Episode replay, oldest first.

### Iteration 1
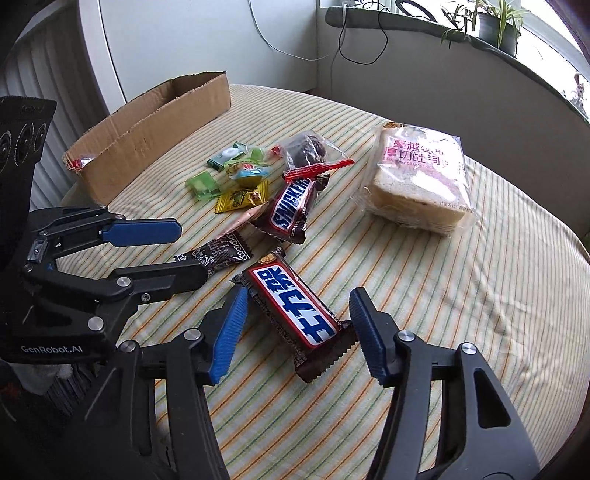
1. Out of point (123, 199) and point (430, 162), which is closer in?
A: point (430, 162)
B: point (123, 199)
A
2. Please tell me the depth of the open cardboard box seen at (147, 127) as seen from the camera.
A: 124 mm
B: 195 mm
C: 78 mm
B
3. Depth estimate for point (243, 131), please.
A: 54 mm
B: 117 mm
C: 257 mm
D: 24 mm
C

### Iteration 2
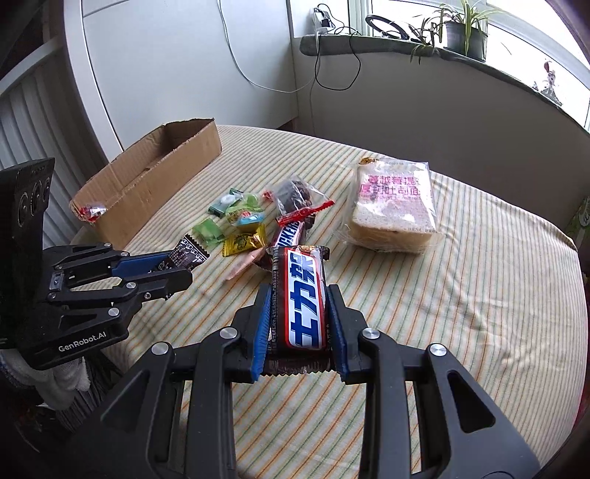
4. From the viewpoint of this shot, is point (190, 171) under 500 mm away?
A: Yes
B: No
A
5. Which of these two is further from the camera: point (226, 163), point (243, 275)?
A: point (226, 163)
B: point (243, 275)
A
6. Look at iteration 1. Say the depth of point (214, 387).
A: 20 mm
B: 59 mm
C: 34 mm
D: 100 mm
D
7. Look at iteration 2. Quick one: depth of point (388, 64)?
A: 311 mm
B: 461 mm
B

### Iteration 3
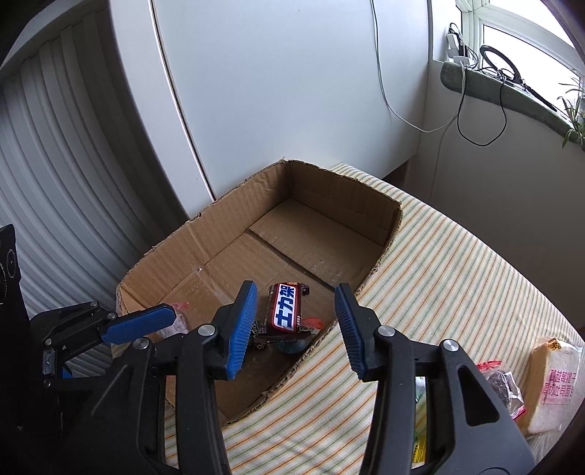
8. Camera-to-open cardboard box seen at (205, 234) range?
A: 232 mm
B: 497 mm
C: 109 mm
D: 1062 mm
A
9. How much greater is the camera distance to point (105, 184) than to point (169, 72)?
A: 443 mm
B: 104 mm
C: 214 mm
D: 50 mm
B
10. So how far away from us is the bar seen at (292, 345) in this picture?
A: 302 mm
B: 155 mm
B

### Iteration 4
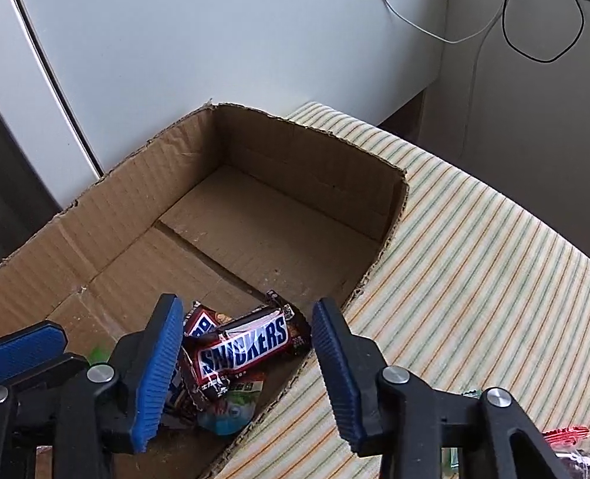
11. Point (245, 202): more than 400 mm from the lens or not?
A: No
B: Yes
A
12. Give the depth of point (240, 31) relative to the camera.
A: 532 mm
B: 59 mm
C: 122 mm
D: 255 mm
D
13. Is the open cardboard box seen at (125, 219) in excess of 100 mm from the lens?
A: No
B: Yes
B

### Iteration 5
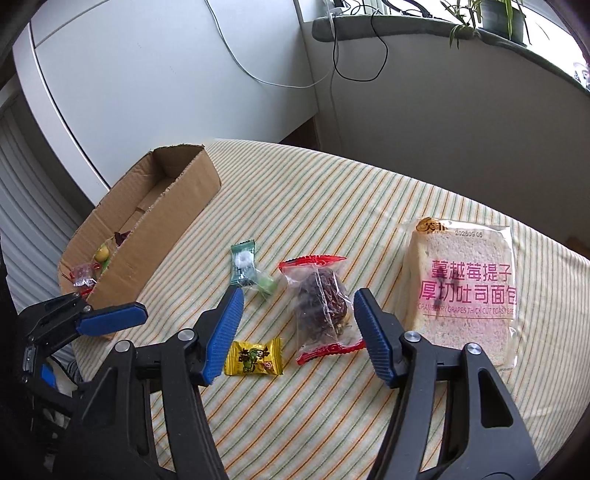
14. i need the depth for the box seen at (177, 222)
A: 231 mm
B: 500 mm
A
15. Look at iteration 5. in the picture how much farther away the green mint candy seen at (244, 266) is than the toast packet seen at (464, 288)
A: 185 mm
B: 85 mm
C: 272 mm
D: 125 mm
B
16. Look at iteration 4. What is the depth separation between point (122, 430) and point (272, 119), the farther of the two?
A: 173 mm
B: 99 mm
A
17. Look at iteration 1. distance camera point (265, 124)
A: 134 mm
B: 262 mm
B
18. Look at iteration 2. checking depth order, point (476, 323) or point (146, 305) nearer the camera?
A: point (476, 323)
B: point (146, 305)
A
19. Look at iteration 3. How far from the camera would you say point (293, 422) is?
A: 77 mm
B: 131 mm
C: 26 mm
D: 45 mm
B
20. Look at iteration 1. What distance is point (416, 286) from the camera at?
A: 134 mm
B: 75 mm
A
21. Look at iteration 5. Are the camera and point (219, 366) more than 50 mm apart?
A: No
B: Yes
B
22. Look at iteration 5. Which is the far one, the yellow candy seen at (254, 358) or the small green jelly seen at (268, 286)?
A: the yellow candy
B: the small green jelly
B
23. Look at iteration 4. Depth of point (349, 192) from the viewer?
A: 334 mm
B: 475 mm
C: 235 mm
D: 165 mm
C
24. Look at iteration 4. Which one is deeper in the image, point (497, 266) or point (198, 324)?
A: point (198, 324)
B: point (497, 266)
B
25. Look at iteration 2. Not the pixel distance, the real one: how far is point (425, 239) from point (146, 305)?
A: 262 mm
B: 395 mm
A
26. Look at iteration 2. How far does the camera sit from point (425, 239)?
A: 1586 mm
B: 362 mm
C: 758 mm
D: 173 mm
D
